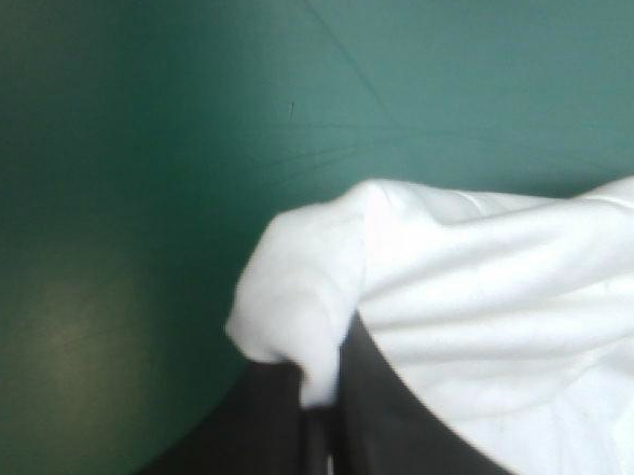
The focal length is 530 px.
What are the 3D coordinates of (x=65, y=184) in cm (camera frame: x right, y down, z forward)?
(-12.0, -2.5, 25.5)

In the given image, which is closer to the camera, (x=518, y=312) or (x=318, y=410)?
(x=318, y=410)

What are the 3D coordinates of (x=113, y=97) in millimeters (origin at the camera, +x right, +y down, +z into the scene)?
(-97, -67, 253)

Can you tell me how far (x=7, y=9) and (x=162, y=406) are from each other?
0.203 meters

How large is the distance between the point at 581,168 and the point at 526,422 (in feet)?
0.410

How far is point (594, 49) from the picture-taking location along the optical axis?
0.856 ft

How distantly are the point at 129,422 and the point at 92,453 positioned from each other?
2.3cm

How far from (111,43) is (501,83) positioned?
190mm

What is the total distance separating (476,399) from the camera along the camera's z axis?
0.742ft

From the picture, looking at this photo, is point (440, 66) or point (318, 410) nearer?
point (318, 410)

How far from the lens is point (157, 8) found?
250mm

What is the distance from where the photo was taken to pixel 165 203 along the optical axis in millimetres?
258

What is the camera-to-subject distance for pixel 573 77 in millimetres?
262

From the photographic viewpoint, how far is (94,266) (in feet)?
0.851

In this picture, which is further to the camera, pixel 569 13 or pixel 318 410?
pixel 569 13

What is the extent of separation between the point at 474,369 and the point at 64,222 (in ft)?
0.651

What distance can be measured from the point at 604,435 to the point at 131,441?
0.711ft

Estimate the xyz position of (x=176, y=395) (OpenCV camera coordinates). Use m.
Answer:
(-0.068, 0.077, 0.266)

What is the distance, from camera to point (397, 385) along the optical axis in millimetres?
86

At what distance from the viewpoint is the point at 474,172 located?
0.264 metres

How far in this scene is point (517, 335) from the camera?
216mm
